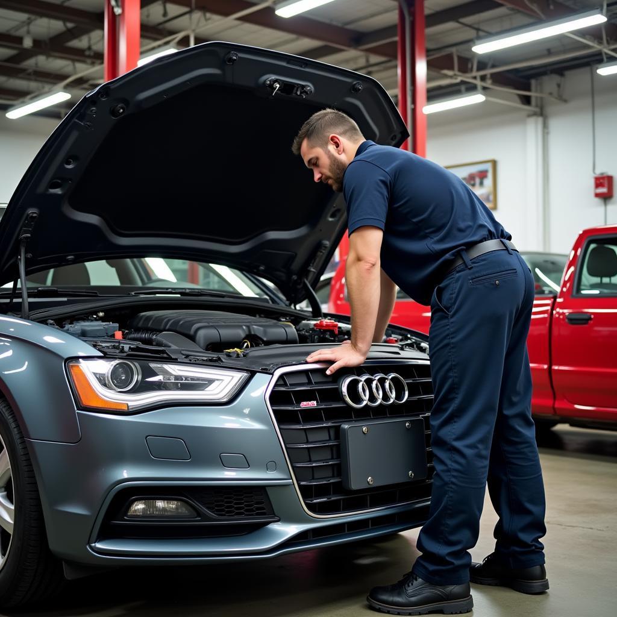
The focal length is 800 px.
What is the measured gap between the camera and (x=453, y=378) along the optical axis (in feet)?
7.97

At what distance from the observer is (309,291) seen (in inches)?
150

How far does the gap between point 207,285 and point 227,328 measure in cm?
163

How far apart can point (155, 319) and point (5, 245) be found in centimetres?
58

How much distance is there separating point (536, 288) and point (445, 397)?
3.38 meters

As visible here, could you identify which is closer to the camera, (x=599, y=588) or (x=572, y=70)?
(x=599, y=588)

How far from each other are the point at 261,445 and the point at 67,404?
538mm

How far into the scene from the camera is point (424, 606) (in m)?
2.40

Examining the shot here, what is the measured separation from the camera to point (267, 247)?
11.8ft

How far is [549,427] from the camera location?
5953 mm

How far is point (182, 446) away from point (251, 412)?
0.21m

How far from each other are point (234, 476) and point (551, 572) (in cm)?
134

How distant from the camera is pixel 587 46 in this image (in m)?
13.3

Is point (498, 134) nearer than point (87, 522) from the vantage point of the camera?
No

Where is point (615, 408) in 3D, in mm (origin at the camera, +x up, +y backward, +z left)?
(-585, -4648, -1790)

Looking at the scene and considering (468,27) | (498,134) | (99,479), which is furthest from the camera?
(498,134)

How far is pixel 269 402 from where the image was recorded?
225 cm

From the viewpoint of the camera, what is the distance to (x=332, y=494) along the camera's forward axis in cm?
237

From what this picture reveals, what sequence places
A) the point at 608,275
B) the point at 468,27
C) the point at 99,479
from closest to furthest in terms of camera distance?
the point at 99,479 → the point at 608,275 → the point at 468,27

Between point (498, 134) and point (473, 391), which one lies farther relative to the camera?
point (498, 134)

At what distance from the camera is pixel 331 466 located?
7.75ft

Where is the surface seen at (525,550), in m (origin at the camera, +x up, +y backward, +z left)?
(-0.80, -2.62, -0.71)

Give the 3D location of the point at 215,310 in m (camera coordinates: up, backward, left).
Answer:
(-0.01, -3.37, 0.39)
